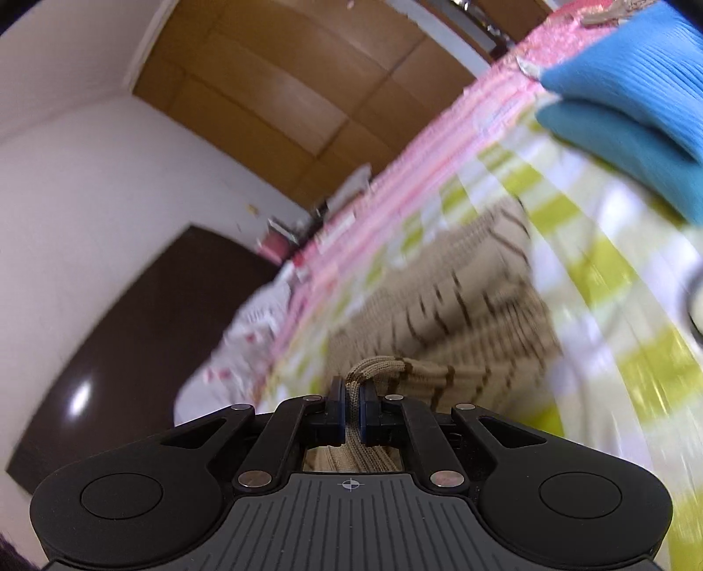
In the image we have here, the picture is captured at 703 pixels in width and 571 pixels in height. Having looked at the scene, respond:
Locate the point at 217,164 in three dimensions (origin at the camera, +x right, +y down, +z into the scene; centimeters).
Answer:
(-104.7, -107.7, 222.9)

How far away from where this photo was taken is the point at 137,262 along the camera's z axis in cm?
137.5

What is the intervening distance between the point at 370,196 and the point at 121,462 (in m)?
1.322

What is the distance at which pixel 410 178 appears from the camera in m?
0.924

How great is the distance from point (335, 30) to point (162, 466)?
250.0cm

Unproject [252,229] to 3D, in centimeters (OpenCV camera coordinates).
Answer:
(-66.9, -50.2, 209.7)

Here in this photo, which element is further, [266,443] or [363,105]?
[363,105]

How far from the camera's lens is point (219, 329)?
133.5 cm

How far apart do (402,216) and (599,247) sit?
571mm

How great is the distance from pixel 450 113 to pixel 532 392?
1.120 meters

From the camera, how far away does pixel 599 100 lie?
0.622ft

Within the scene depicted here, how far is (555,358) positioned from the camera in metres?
0.222

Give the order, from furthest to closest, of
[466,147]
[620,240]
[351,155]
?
[351,155]
[466,147]
[620,240]

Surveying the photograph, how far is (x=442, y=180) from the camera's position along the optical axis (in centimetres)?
67.5

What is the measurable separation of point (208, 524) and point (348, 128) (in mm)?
2468

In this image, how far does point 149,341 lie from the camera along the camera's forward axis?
1105 millimetres

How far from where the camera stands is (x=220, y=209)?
1.983 metres

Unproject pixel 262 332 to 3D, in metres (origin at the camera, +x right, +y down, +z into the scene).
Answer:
(-0.283, 0.090, 1.006)

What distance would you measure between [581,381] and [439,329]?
17.2cm

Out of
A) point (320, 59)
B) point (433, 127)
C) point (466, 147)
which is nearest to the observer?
point (466, 147)

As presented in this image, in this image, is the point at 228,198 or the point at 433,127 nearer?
the point at 433,127

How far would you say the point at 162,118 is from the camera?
2093mm

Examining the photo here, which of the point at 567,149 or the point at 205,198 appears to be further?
the point at 205,198
